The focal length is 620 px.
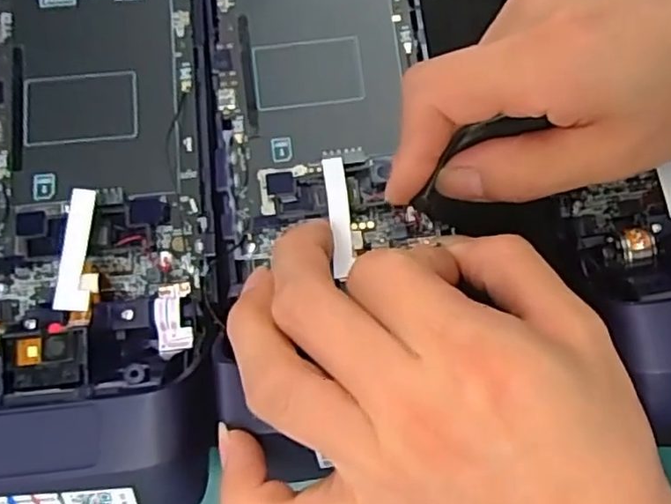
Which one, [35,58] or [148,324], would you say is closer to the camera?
[148,324]

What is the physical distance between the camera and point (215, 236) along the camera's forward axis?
23.2 centimetres

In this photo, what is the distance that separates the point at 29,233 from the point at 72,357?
0.060 meters

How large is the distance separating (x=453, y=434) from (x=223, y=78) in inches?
6.37

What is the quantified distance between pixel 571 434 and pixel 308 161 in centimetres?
13.5

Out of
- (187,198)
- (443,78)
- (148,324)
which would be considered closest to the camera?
(443,78)

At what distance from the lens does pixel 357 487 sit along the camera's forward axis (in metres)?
0.158

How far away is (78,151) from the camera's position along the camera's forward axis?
0.797ft

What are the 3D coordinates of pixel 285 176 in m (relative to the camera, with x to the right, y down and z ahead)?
(-0.017, -0.026, 0.226)

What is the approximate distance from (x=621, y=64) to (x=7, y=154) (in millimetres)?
212

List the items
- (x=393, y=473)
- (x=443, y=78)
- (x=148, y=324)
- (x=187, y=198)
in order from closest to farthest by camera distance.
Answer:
(x=393, y=473), (x=443, y=78), (x=148, y=324), (x=187, y=198)

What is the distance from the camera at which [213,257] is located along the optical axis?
9.05 inches

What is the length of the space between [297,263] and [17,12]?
167mm

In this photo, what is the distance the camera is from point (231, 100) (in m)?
0.242

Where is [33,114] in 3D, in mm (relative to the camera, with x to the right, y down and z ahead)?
(-108, -50, 248)

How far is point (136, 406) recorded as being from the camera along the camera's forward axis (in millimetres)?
181

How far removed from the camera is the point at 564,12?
0.166 m

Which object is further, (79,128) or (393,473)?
(79,128)

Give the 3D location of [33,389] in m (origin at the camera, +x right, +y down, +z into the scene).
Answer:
(-0.085, 0.040, 0.191)

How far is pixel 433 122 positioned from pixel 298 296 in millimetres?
66

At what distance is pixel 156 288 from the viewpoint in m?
0.229

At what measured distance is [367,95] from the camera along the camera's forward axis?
237 mm

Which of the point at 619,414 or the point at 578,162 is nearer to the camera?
the point at 619,414
